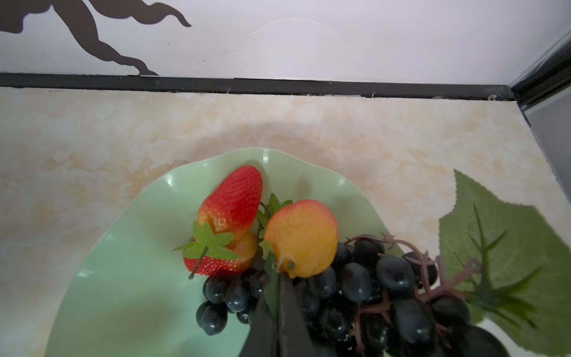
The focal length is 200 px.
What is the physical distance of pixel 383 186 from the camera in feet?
0.73

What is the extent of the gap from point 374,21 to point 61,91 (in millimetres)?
383

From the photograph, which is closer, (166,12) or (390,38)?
(166,12)

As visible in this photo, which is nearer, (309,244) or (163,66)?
(309,244)

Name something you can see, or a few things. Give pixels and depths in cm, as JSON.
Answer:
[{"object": "fruit bowl", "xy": [124, 278], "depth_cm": 14.2}, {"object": "pale strawberry", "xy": [303, 235], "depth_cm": 9.7}]

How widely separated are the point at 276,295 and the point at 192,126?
8.16 inches

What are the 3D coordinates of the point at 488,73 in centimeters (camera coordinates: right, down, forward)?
(31.5, -13.4, 29.7)

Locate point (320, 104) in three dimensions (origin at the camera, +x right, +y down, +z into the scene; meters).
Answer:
(0.055, -0.078, 0.256)

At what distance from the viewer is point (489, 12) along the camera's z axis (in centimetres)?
23.1

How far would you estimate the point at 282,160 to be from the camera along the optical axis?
0.525 feet

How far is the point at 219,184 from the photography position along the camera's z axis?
158 mm

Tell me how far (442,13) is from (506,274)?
268 mm

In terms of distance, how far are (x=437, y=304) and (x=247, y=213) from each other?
0.374ft

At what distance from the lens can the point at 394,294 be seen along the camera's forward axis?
0.335 ft

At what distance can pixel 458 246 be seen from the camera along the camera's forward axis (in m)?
0.12

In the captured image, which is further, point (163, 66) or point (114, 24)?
point (163, 66)

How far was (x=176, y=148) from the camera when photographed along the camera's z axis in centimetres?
22.4

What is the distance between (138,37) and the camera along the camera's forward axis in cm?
24.1
